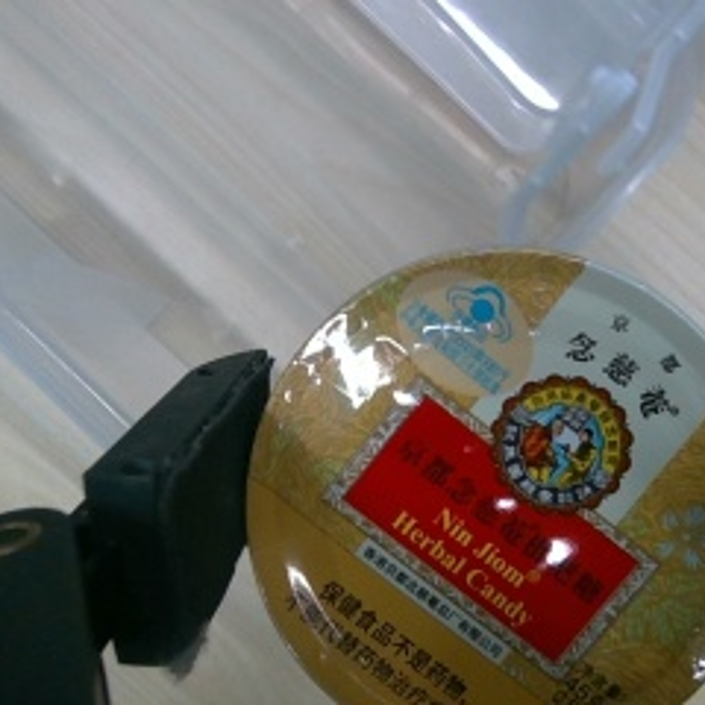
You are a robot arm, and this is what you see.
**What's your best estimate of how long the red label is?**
approx. 3.0 cm

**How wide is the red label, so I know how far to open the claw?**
approx. 1.2 cm

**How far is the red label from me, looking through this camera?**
approx. 7.2 cm

